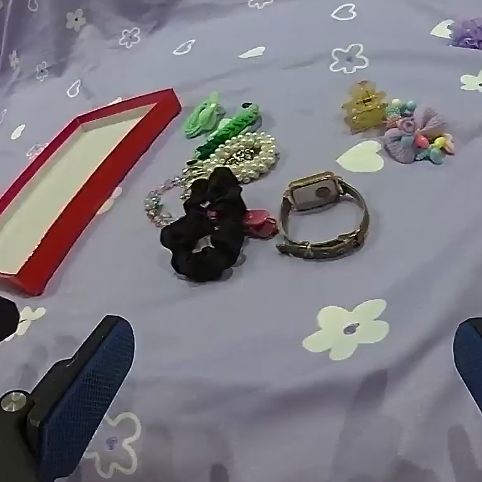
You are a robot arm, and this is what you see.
<question>Between the watch and the black scrunchie, which has the smaller pixel column number, counting from the image's left edge: the black scrunchie or the watch?</question>
<answer>The black scrunchie.</answer>
<question>Drag the watch horizontally toward the nearest side edge of the frame. Which of its sides is at the front, right or left?</question>
<answer>Right.</answer>
